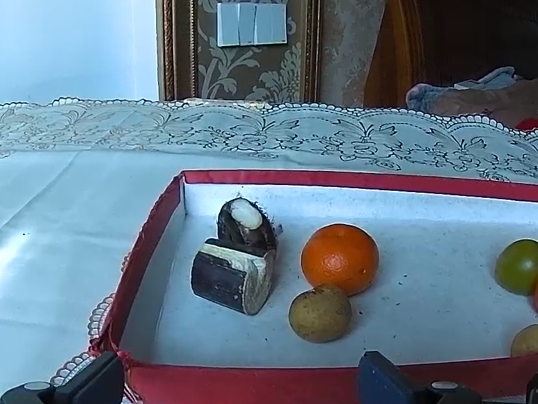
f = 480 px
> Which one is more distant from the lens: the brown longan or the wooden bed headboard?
The wooden bed headboard
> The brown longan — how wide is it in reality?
1.3 in
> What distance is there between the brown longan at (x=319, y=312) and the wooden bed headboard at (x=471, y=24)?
58.9 in
